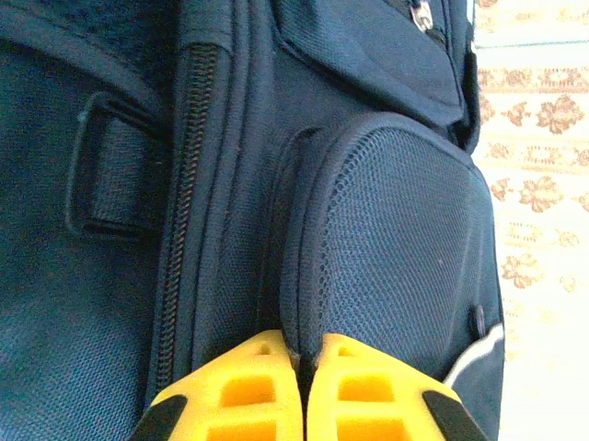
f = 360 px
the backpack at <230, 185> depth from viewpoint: 8.9 cm
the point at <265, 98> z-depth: 9.7 cm
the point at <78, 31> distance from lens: 8.4 cm
